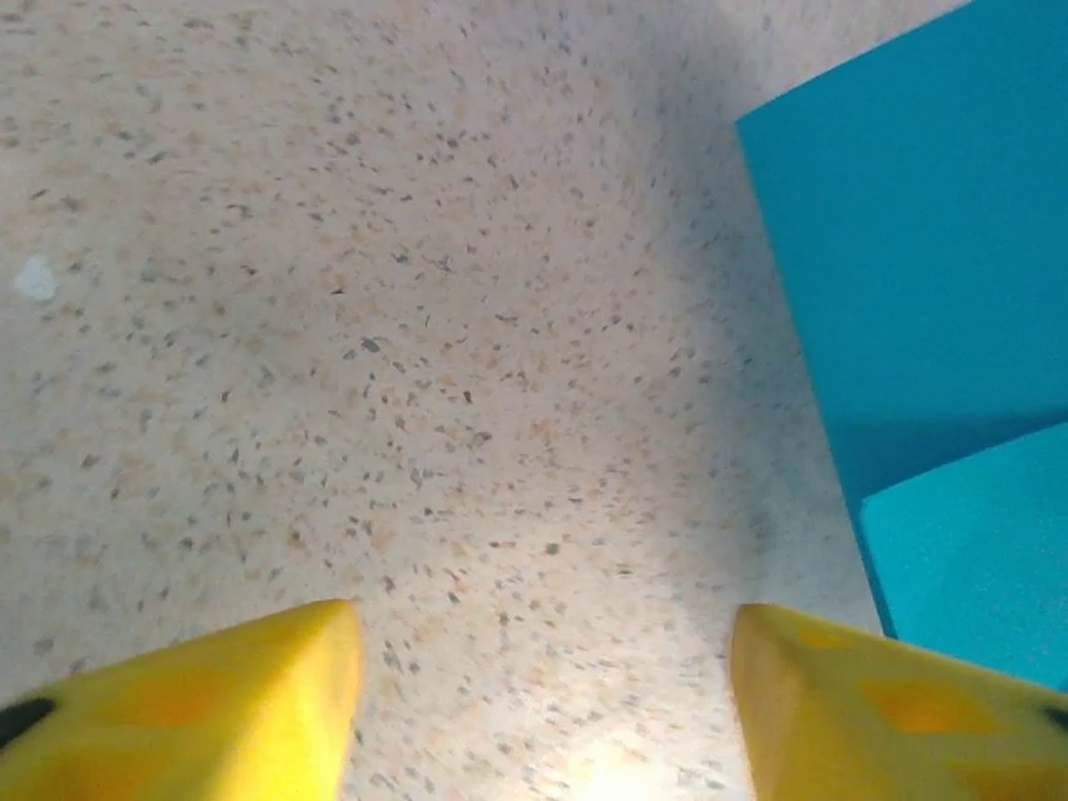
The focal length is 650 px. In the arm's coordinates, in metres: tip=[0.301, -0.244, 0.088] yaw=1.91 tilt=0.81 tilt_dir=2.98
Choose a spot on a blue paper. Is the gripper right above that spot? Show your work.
Blue paper: at (910, 171)
Going straight down, the gripper lands at: (400, 597)
Gap right in the image ≈ 0.108 m
Gap up in the image ≈ 0.108 m
Image right, in the arm's axes = (cos(yaw), sin(yaw)) = (cos(1.91), sin(1.91)) = (-0.333, 0.943)
Image up, in the arm's axes = (-sin(yaw), cos(yaw)) = (-0.943, -0.333)
Move = gap right * image right + gap up * image up = 0.108 * (-0.333, 0.943) + 0.108 * (-0.943, -0.333) = (-0.138, 0.066) m
Target = tip + move = (0.301, -0.244) + (-0.138, 0.066) = (0.163, -0.178) m
Length of the move = sqrt((-0.138)^2 + 0.066^2) = 0.153 m
Lined up (within 0.02 m)? 0.153 >= 0.02, so no
